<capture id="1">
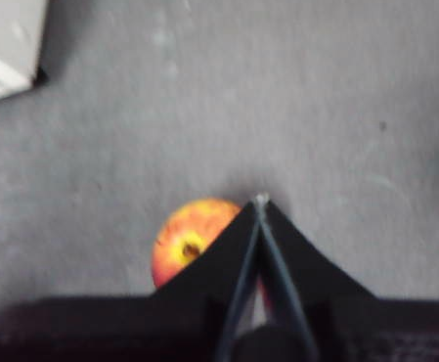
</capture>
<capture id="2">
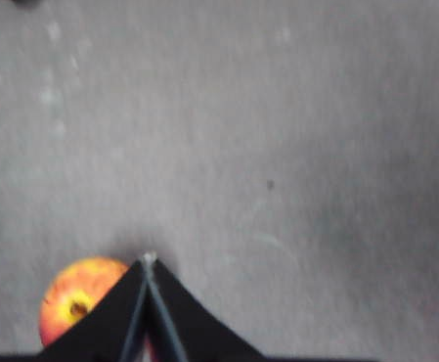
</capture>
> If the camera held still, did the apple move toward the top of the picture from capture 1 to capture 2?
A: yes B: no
B
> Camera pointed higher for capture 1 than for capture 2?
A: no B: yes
A
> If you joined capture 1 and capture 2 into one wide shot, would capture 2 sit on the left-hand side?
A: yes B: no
B
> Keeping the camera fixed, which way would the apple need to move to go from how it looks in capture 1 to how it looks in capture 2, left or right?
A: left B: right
A
